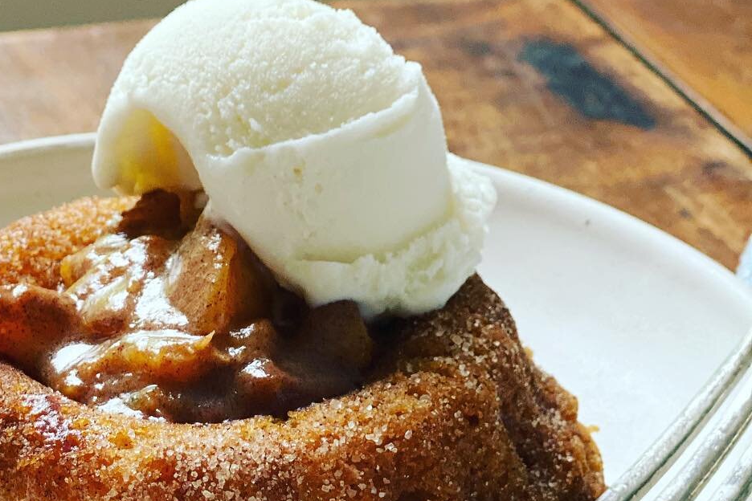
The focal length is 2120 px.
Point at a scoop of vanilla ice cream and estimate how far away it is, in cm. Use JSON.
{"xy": [299, 148], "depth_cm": 28.8}
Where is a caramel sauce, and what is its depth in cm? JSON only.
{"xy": [173, 326], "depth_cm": 29.1}
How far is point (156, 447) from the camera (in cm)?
27.8
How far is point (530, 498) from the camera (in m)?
0.299
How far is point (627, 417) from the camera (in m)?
0.349
